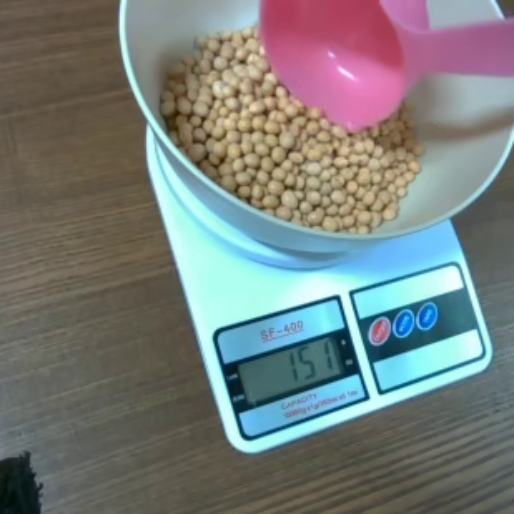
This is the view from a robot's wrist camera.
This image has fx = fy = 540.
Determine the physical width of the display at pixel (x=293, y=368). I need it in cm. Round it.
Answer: 2 cm
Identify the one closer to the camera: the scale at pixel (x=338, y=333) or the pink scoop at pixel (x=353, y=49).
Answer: The pink scoop
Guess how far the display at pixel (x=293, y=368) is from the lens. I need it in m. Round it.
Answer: 0.27 m
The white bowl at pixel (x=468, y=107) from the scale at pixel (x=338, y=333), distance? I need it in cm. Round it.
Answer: 13 cm
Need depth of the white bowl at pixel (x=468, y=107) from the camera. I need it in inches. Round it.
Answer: 10 in
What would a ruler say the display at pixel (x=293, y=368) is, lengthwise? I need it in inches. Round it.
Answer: 2 in
